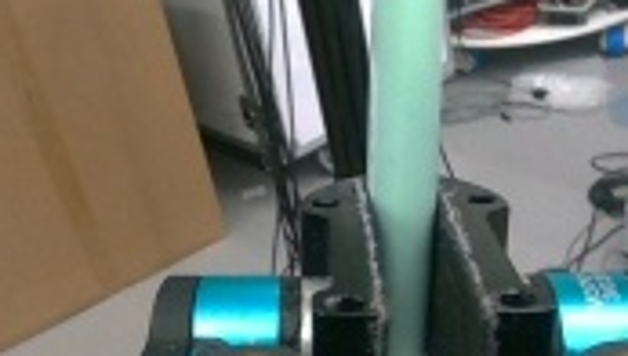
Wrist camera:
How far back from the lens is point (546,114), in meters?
Depth: 2.593 m.
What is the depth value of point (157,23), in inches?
Point (157,23) sits about 75.5 in away.
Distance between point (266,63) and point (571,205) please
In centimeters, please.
That's roughly 109.5 cm.
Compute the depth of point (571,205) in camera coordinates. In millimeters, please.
It's roughly 2072 mm from the lens.
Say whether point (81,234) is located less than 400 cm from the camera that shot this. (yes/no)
yes
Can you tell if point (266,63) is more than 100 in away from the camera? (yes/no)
no
